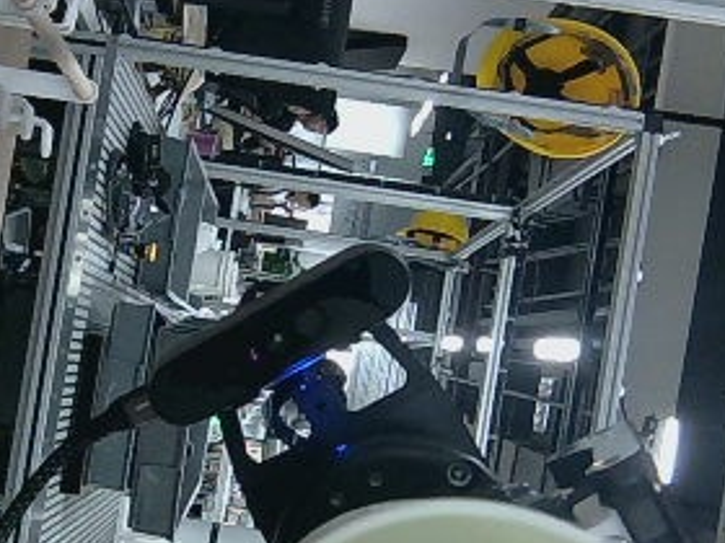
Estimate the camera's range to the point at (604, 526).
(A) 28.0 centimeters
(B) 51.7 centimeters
A
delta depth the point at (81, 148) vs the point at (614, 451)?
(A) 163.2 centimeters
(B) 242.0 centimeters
A
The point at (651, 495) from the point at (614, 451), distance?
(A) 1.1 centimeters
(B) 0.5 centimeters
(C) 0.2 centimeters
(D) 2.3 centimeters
D
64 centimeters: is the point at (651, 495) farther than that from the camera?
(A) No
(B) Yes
A
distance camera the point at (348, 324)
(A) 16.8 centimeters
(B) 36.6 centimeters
B
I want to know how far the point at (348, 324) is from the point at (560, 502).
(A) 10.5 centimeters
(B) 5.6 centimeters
A
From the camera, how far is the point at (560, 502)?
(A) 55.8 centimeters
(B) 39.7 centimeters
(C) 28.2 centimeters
C
